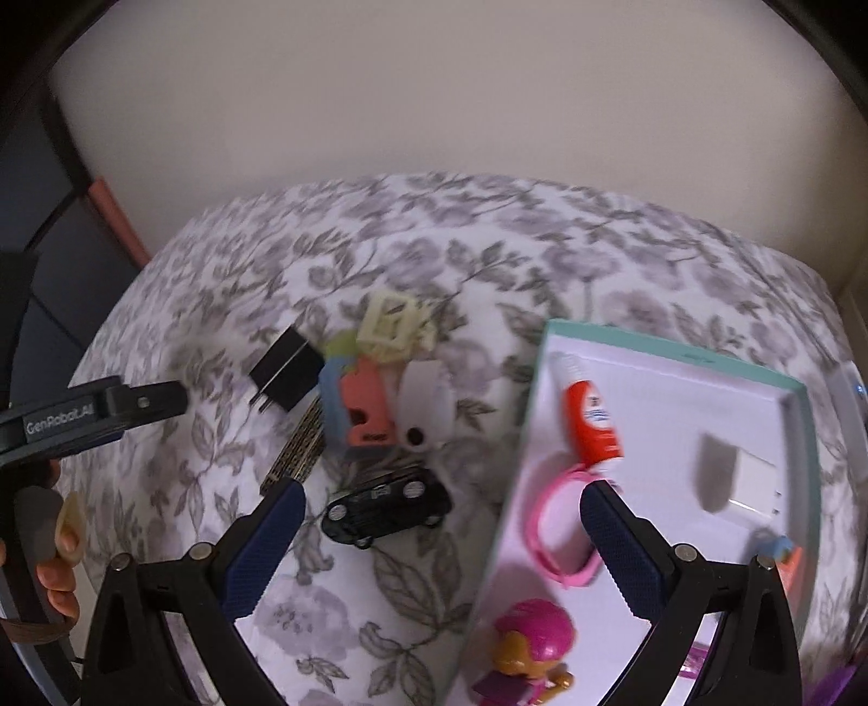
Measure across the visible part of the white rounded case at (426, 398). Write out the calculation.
Real size ≈ 4.9 cm
Edge pixels: (426, 360), (426, 449)
Size in pixels = 449 - 360 = 89 px
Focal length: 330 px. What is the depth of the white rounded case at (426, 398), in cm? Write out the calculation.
Distance = focal length · real size / size in pixels = 330 · 4.9 / 89 = 18.2 cm
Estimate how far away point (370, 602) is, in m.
0.159
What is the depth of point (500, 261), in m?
0.279
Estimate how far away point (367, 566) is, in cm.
17.1
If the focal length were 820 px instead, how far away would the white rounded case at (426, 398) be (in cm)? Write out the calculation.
Distance = focal length · real size / size in pixels = 820 · 4.9 / 89 = 45.1 cm
